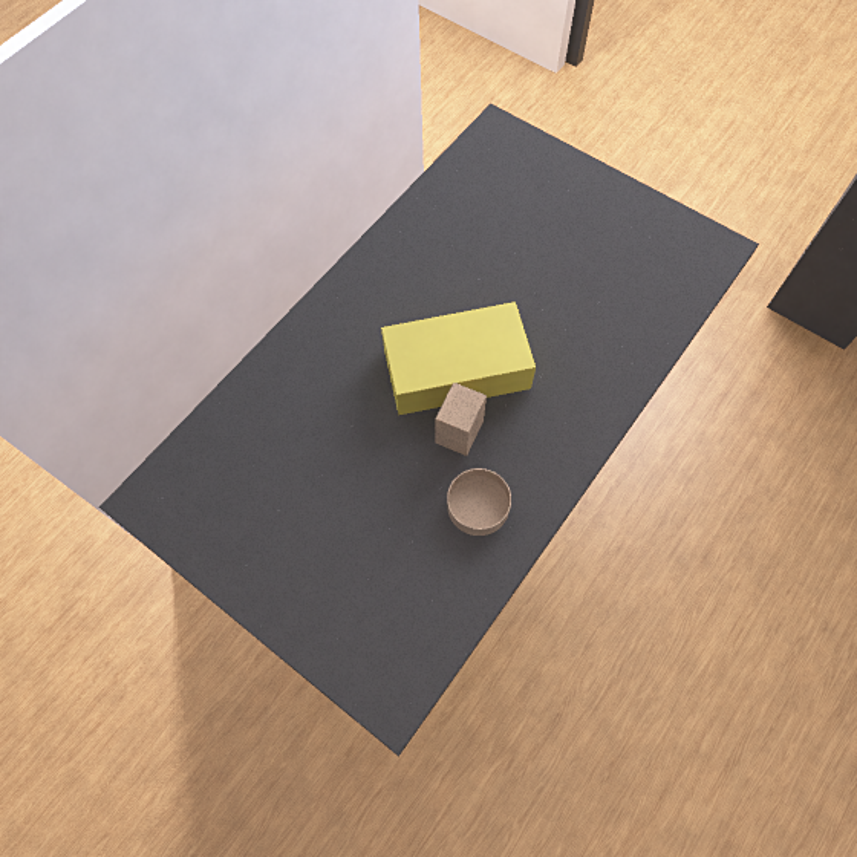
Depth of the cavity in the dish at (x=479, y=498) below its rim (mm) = 24
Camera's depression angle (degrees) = 66
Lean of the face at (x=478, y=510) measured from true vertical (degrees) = 90
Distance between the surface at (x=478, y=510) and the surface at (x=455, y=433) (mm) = 111
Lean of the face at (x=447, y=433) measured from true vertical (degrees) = 0
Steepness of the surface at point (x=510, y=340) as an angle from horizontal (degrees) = 0
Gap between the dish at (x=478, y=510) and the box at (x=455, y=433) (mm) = 33
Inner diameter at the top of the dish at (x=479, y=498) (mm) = 84
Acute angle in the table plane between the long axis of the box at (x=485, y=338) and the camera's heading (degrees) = 80
